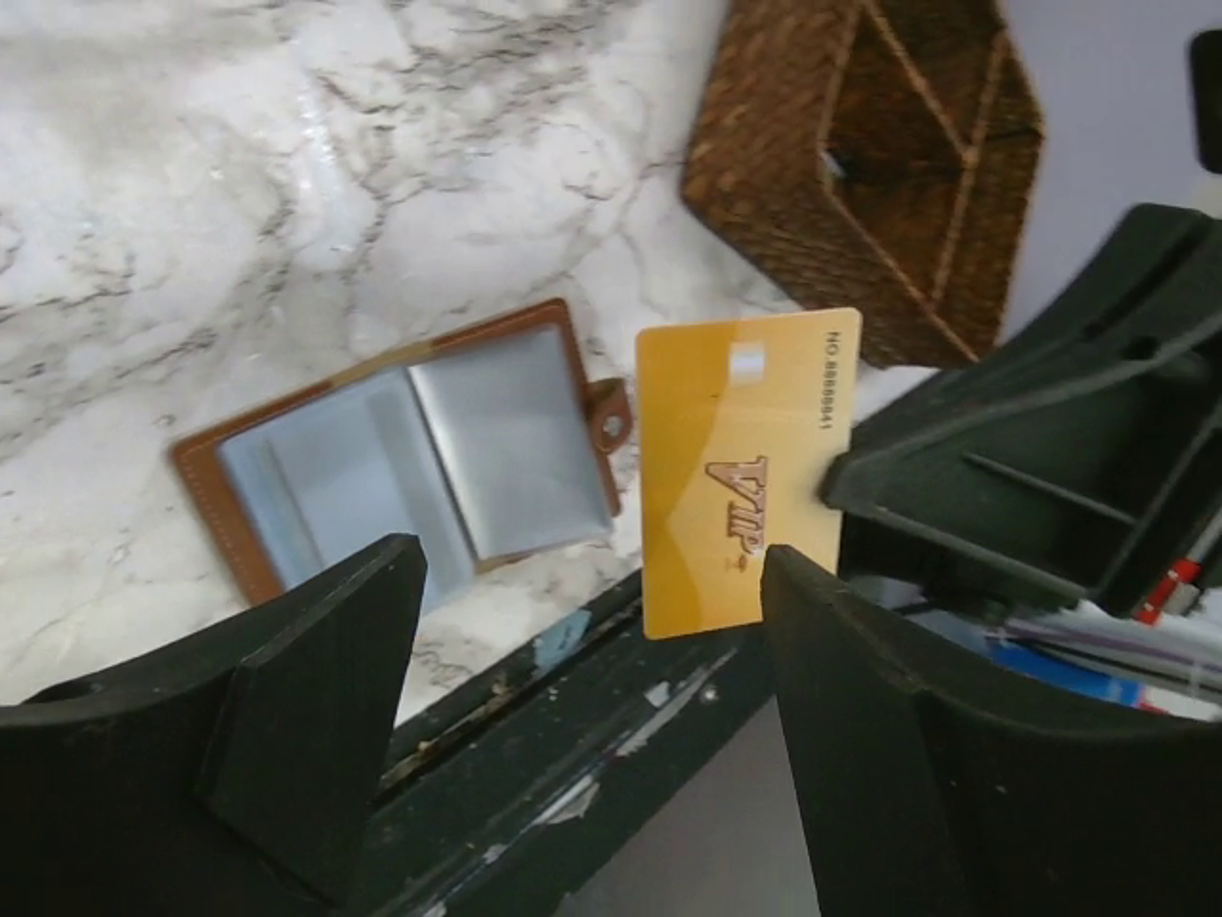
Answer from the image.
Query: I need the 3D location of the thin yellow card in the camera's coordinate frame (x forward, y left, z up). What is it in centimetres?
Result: (17.8, -3.1, 1.6)
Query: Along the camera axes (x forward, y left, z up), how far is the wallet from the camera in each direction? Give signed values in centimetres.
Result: (30.0, 5.9, 1.1)
